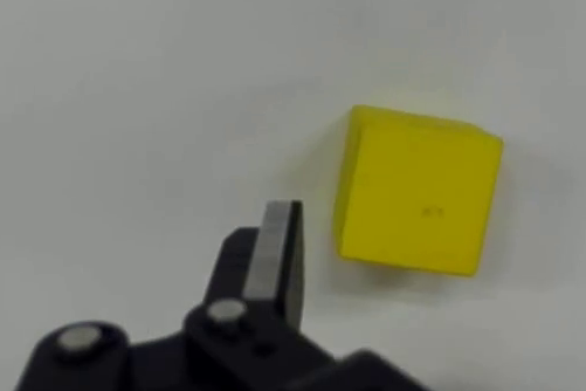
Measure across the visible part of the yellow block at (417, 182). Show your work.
Actual span ≈ 5.4 cm
Opposite edges: (402, 270), (429, 116)
Apparent span = √((429 - 402)² + (270 - 116)²) = 156 px
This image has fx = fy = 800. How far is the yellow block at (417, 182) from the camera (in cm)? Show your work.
Depth = focal length × actual span / apparent span = 800 × 5.4 / 156 = 27.7 cm
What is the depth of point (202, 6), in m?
0.307
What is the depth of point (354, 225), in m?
0.273
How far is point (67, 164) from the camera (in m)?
0.311
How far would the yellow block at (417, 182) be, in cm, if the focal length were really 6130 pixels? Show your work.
Depth = focal length × actual span / apparent span = 6130 × 5.4 / 156 = 212.2 cm
